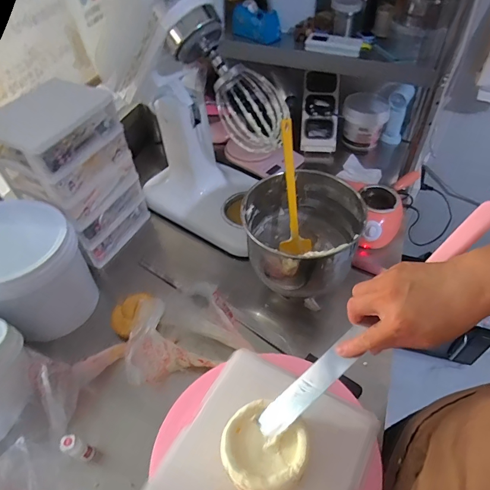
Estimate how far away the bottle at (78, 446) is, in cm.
55.2
